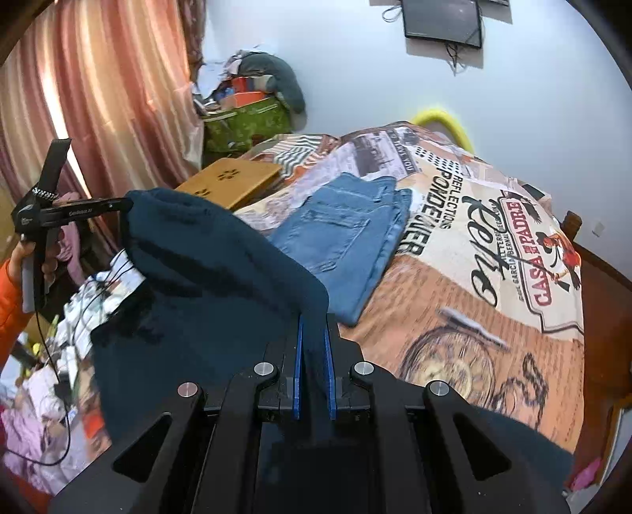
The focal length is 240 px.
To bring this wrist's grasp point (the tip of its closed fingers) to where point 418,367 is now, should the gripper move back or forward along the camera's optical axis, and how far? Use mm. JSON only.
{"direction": "forward", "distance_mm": 98}

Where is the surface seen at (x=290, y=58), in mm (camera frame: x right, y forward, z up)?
(-125, 1189, 1361)

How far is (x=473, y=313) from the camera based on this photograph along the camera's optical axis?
0.261 m

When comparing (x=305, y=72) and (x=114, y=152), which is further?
(x=305, y=72)

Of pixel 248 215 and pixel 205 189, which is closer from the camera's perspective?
pixel 248 215

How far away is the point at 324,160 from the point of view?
642 millimetres

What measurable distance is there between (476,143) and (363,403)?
146.3 cm

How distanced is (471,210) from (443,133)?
3.175ft

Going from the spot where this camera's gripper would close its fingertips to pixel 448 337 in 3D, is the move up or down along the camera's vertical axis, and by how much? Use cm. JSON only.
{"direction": "down", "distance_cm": 5.1}

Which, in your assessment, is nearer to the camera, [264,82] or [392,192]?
[392,192]

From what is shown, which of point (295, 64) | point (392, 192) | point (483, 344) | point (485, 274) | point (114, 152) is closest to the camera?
point (483, 344)

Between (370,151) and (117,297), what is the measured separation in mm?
756

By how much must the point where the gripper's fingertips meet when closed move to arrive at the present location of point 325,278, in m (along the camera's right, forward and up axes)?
(0.018, 0.167, 0.017)

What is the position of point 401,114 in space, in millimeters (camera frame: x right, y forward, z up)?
(526, 1140, 856)

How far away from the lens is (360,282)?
0.275 m

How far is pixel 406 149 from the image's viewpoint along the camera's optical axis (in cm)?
52.4

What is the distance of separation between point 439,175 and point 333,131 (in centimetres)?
121.7

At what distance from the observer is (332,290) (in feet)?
0.915

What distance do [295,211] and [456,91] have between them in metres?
1.192

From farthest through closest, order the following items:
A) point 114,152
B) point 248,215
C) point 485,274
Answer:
point 114,152 → point 248,215 → point 485,274

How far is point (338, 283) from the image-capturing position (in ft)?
0.931

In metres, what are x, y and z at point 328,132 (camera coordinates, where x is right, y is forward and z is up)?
(0.128, 1.495, 0.897)

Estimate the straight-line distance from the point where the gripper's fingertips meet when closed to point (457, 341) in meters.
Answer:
0.215

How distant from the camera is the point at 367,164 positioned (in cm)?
55.4

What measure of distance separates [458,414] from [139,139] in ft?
5.755

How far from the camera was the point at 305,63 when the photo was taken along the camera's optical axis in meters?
1.176

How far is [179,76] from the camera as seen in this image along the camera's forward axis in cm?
114.7
